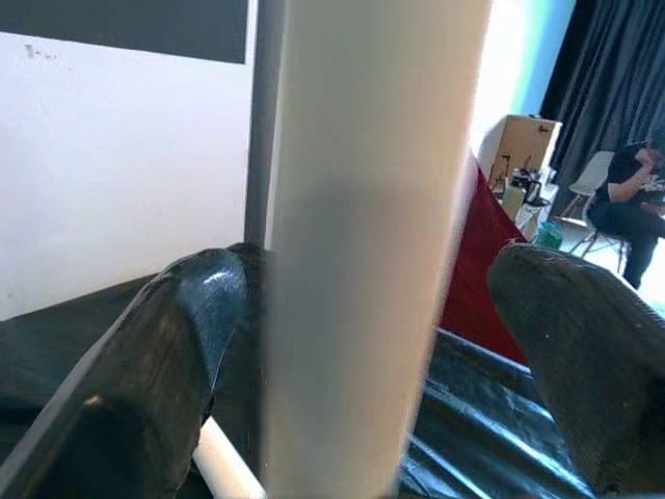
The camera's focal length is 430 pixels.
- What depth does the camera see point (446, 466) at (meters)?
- 0.456 m.
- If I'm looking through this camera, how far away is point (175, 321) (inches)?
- Somewhere near 2.7 in.
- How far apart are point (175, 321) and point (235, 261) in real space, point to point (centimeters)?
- I'd say 3.3 cm.
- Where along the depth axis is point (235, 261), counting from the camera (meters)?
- Approximately 0.100 m.
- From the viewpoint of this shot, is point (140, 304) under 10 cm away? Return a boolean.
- True
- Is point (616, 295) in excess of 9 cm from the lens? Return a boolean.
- False
